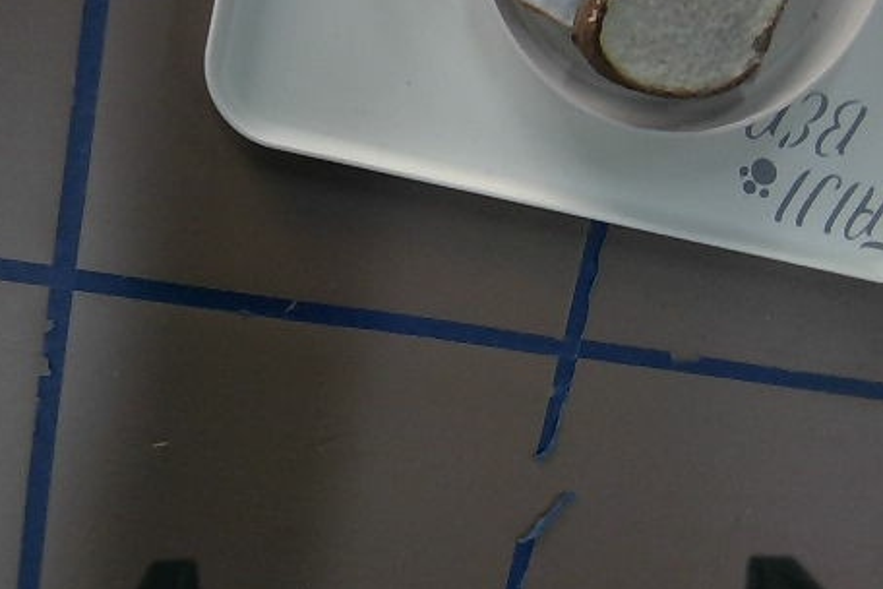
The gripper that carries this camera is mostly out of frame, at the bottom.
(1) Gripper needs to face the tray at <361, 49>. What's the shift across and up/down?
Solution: left: 2.9 cm / up: 12.9 cm
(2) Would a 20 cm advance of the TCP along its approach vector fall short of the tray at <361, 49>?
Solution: yes
